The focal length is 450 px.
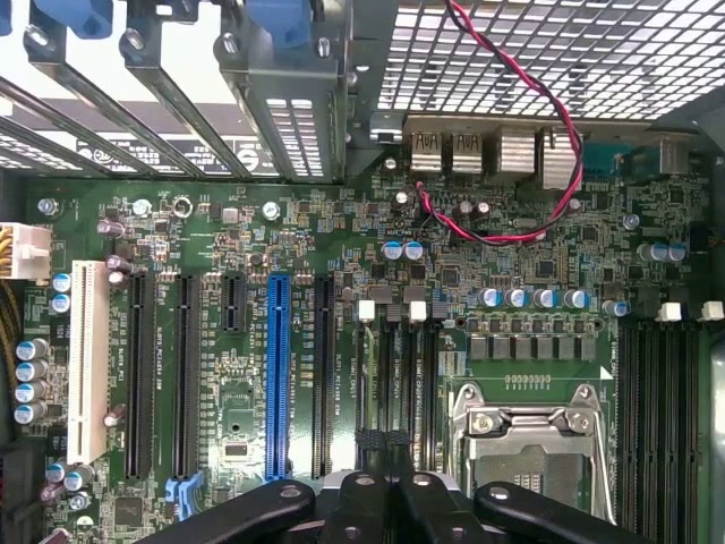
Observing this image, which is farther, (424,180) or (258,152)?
(424,180)

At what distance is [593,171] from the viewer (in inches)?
8.28

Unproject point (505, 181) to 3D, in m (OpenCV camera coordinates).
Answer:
(0.066, -0.044, 0.203)

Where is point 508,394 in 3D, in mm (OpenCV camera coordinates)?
(69, 56, 210)

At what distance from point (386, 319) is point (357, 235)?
0.044 m

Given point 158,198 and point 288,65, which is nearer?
point 288,65

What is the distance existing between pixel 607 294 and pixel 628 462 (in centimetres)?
8.1

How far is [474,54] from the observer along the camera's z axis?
128 mm

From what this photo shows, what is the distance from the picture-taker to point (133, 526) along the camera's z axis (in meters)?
0.201

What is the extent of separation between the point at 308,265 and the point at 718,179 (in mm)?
203

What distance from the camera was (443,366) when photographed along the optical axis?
0.209m

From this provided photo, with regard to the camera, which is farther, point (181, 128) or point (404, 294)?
point (404, 294)

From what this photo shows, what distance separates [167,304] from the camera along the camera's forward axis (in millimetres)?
204

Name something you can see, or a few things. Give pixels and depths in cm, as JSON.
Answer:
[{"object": "socket", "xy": [527, 453], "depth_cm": 20.7}]

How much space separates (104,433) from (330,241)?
0.133m

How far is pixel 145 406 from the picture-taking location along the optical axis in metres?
0.200

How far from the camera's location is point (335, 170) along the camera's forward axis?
0.615ft

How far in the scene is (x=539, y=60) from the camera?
0.131 meters
